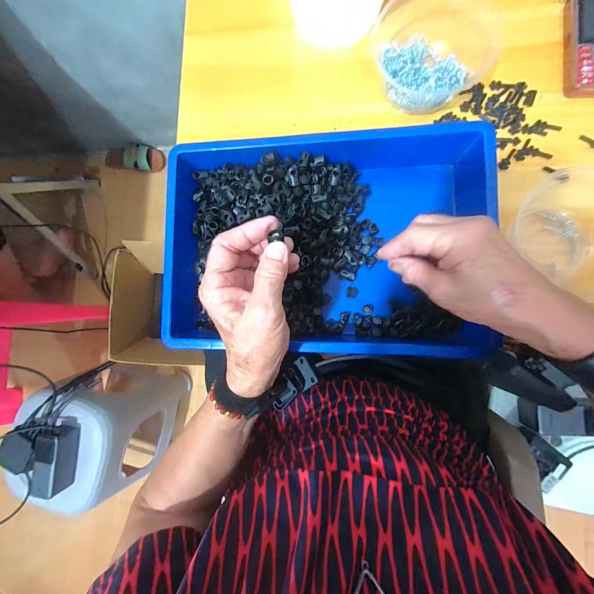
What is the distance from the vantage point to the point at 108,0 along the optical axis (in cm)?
48.5

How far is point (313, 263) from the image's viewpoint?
31.4 cm

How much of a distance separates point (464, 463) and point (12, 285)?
1201 millimetres

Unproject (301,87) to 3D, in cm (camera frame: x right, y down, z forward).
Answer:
(0.6, -30.5, 37.6)

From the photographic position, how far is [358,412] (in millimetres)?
317

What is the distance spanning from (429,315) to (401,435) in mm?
141

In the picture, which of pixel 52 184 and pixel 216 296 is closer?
pixel 216 296

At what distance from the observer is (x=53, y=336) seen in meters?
0.850

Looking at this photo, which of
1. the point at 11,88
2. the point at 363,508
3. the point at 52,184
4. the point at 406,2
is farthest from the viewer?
the point at 52,184

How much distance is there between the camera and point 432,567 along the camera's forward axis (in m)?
0.187

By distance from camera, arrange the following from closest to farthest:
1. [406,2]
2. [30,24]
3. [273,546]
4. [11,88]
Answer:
[273,546]
[406,2]
[30,24]
[11,88]

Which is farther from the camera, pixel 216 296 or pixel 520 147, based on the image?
pixel 520 147

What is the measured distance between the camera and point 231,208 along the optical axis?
31.7 cm

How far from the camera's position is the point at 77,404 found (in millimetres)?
609

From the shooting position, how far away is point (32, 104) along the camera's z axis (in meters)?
0.738

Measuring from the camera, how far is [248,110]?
37.1cm

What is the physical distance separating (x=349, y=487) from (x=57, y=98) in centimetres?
119.2

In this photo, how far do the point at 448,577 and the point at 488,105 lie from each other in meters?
0.487

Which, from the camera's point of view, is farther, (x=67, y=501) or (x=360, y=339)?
(x=67, y=501)

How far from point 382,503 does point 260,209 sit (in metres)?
0.315

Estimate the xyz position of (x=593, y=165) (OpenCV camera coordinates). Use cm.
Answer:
(35.6, -15.8, 30.9)

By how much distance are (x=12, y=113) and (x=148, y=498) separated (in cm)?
107.0

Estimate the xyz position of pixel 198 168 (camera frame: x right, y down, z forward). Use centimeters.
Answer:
(-12.9, -17.0, 34.0)
